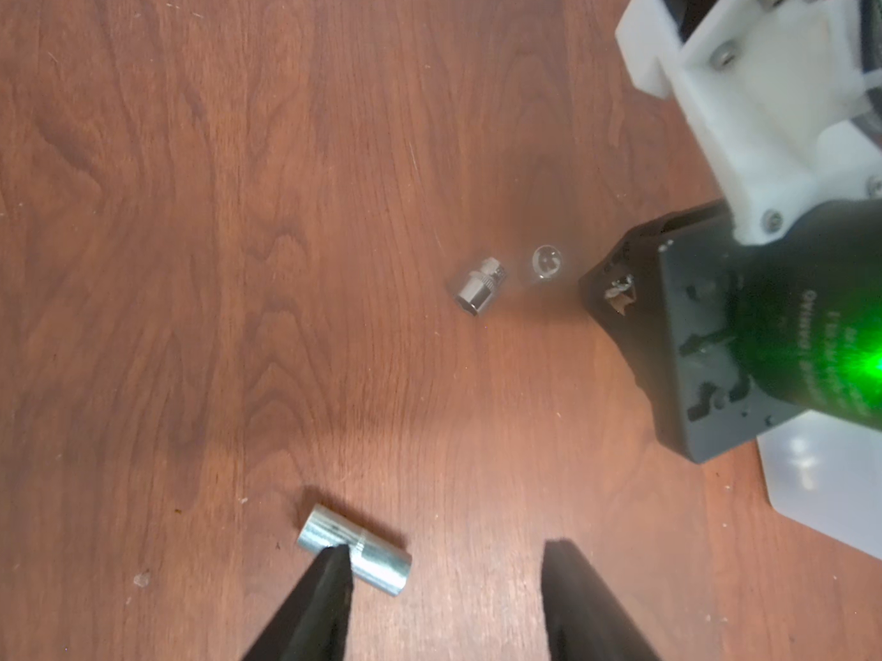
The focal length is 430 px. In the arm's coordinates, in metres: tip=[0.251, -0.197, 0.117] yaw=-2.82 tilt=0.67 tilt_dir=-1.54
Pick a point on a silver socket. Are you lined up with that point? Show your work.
Silver socket: pixel (381, 564)
Where the gripper would land if lowered straight down: (401, 469)
Error right in the picture ≈ -0.009 m
Error up in the picture ≈ -0.033 m
Picture right, in the arm's axes = (cos(yaw), sin(yaw)) = (cos(-2.82), sin(-2.82)) = (-0.949, -0.316)
Picture up, in the arm's axes = (-sin(yaw), cos(yaw)) = (0.316, -0.949)
Move = error right · picture right + error up · picture up = -0.009 · (-0.949, -0.316) + (-0.033) · (0.316, -0.949) = (-0.002, 0.034) m
Goal = tip + move = (0.251, -0.197) + (-0.002, 0.034) = (0.249, -0.163) m
Length of the move = √((-0.002)² + 0.034²) = 0.034 m
Lined up (within 0.02 m)? 0.034 ≥ 0.02, so no
